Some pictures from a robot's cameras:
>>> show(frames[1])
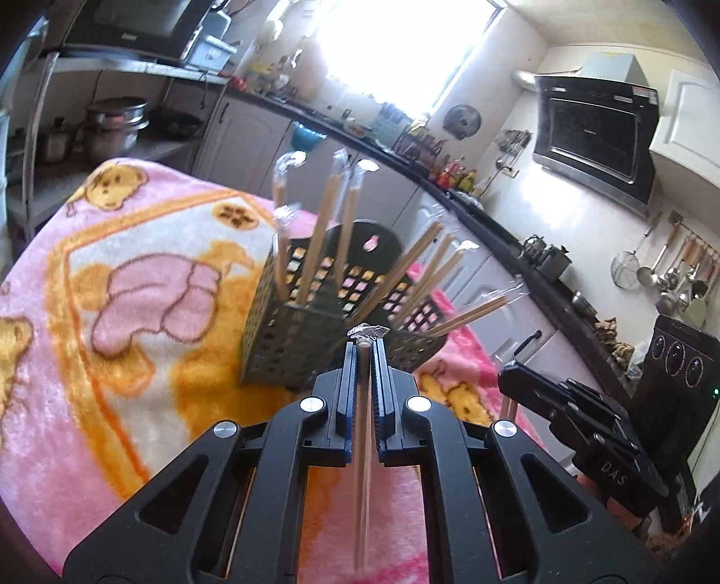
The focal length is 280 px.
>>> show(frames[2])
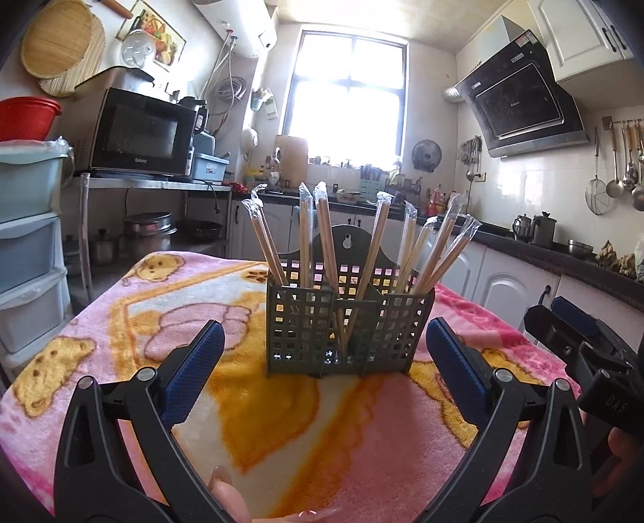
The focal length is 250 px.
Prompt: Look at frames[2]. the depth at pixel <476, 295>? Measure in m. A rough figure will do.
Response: about 0.8m

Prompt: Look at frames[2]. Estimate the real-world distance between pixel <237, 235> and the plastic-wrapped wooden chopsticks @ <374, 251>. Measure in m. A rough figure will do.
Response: about 1.5m

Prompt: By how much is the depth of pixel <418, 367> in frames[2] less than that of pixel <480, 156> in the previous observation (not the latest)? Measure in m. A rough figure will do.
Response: 1.7m

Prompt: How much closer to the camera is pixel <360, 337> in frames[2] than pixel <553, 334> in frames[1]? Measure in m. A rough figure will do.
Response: 0.3m

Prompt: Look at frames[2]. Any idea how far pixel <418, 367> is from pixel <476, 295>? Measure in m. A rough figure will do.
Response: about 0.7m

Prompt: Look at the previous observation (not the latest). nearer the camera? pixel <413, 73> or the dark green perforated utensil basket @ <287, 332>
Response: the dark green perforated utensil basket @ <287, 332>

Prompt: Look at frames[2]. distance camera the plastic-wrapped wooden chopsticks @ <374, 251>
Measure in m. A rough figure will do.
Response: about 0.3m

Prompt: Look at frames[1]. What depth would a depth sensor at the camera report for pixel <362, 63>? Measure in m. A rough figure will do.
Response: about 1.6m

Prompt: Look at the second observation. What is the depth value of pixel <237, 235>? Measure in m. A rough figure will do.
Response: about 1.7m

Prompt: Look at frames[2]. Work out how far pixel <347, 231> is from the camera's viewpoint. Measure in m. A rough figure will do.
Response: about 0.3m

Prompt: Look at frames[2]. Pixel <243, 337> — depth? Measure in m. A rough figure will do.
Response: about 0.3m

